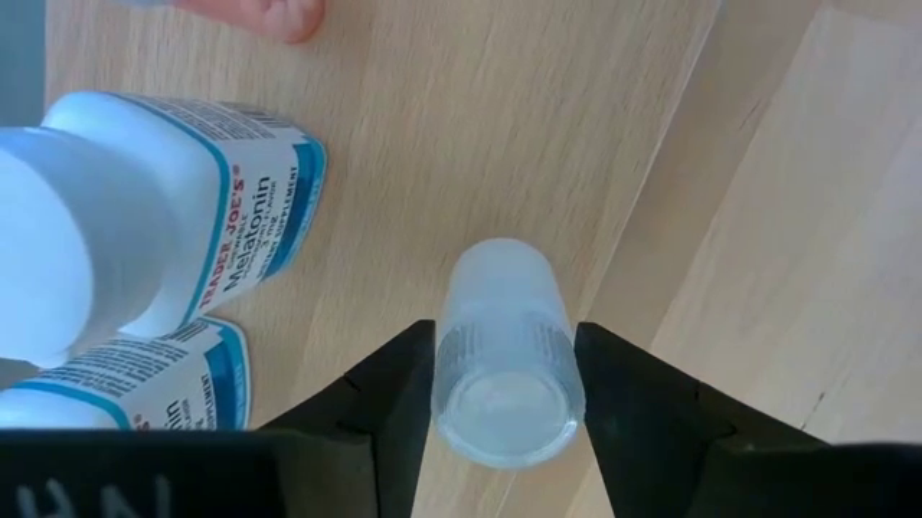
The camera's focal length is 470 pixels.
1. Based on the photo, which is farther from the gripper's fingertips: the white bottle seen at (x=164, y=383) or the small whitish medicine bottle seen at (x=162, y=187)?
The white bottle
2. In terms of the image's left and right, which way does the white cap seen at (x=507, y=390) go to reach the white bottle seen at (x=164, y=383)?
Left
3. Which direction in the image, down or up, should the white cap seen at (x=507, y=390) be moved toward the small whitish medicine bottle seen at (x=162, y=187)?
Up
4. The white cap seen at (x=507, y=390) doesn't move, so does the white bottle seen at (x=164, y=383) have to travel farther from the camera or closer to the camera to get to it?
Closer
